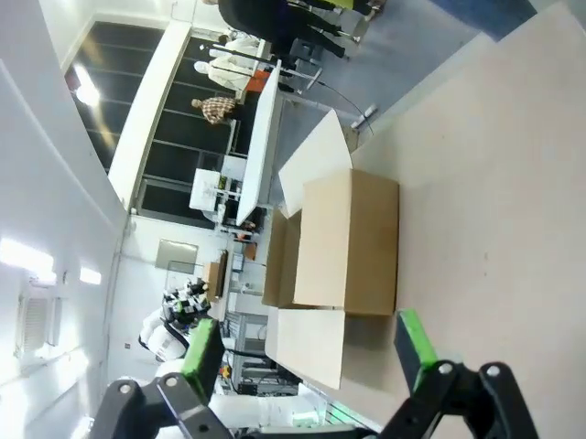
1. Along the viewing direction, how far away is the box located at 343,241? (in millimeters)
about 535 mm
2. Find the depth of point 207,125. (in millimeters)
about 5673 mm
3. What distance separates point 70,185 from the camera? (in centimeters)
about 287 cm
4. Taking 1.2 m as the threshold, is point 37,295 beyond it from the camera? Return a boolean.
true
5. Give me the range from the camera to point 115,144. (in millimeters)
about 4882 mm
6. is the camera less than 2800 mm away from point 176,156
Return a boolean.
false
